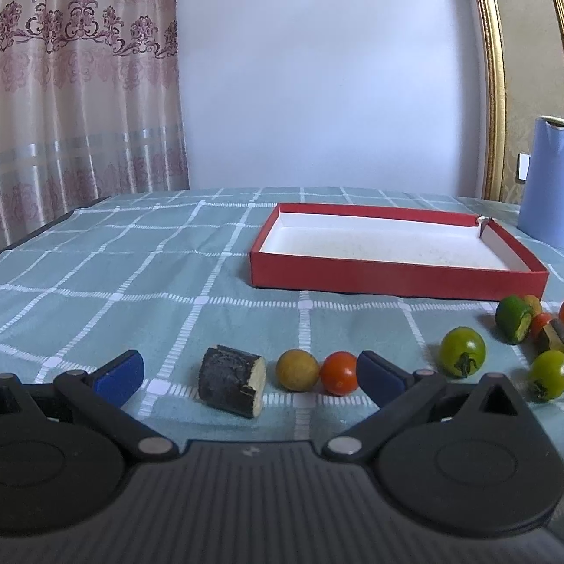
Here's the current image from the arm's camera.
> Quick one: is the yellow-brown round fruit at (x=296, y=367) under 0.4 inches wide? Return a boolean.
False
